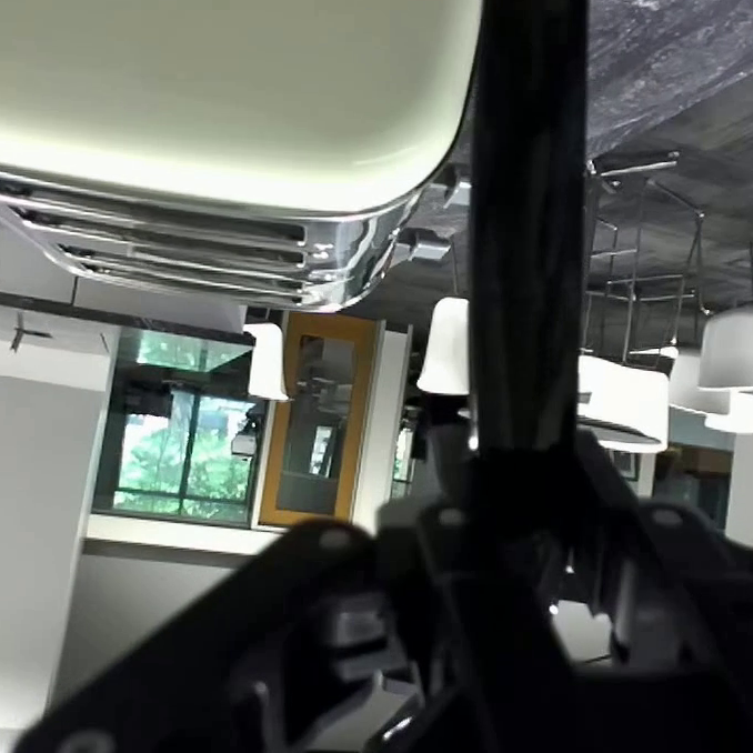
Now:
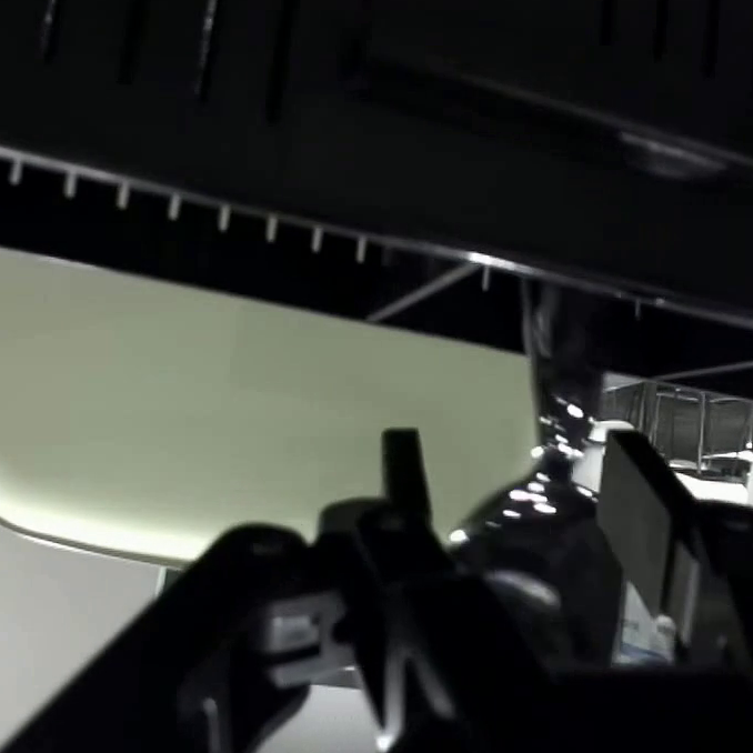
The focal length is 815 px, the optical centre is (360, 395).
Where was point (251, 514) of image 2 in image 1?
[151, 125]
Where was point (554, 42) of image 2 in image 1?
out of view
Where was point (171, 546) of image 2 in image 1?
[67, 160]
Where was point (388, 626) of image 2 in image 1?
on the gripper
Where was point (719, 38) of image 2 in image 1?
out of view
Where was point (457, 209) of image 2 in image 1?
out of view
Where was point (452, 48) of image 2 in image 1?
out of view
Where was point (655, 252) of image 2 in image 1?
out of view
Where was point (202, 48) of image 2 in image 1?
out of view
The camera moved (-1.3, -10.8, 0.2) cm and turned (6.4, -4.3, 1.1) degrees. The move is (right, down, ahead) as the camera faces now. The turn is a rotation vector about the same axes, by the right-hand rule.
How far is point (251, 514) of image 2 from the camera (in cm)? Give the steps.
In image 1: (151, 125)
Lens distortion: small
Corrected for the turn = (151, 125) rotated by (-6.4, 4.3, -1.1) degrees = (216, 230)
Shift in y = 230 - 514 = -284 px
Pixels from centre = 230 - 395 = -165 px
Depth = (focal length * move down - pixels from centre * move ahead) / shift = (815 * (-10.8) - (-165) * 0.2) / (-284) = (-8802 - (-33)) / (-284) = -8769 / (-284) = 30.9 cm
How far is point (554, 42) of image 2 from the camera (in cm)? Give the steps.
In image 1: out of view, so can't triangulate
Depth ≈ 12.0 cm
